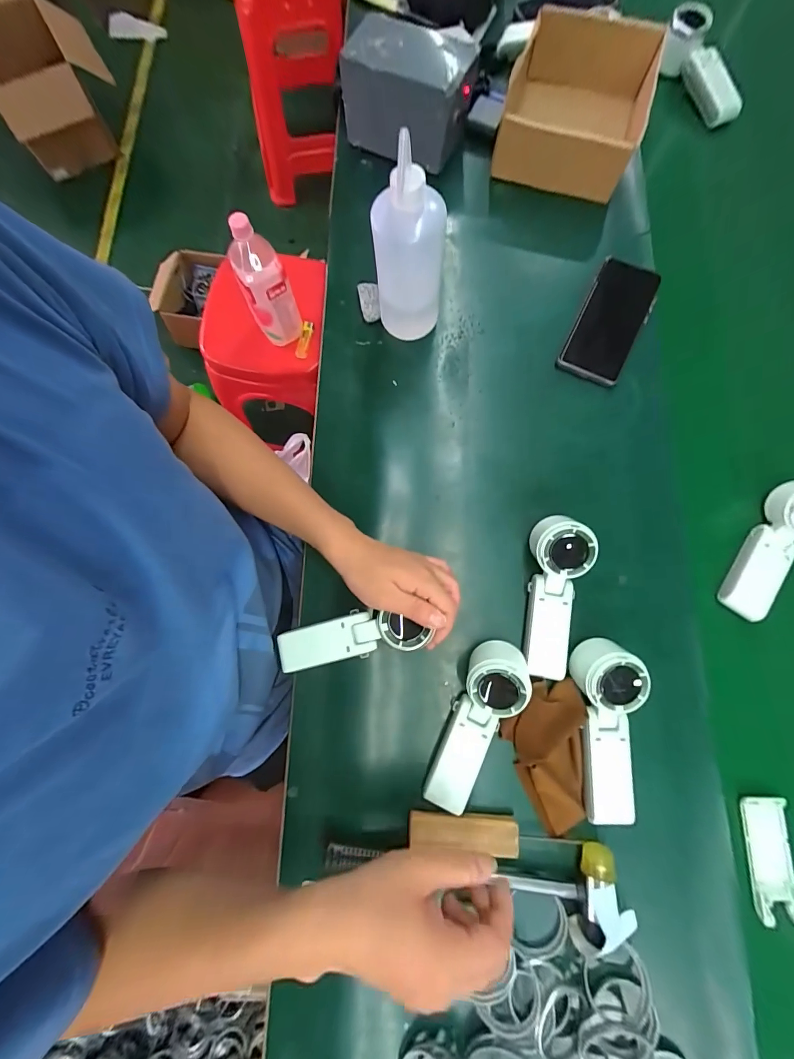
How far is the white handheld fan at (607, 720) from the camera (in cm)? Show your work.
Endpoints: (609, 639), (609, 826)
True span ≈ 17.7 cm
Apparent span = 826 − 639 = 187 px
Focal length ≈ 390 px
Distance = focal length × true span / apparent span = 390 × 17.7 / 187 = 36.9 cm
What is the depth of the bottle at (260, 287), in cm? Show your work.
Endpoints: (232, 212), (290, 344)
True span ≈ 25.6 cm
Apparent span = √((290 − 232)² + (344 − 212)²) = 144 px
Distance = focal length × true span / apparent span = 390 × 25.6 / 144 = 69.3 cm
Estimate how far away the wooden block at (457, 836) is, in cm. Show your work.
Endpoints: (408, 831), (519, 837)
True span ≈ 10.9 cm
Apparent span = √((519 − 408)² + (837 − 831)²) = 111 px
Distance = focal length × true span / apparent span = 390 × 10.9 / 111 = 38.3 cm
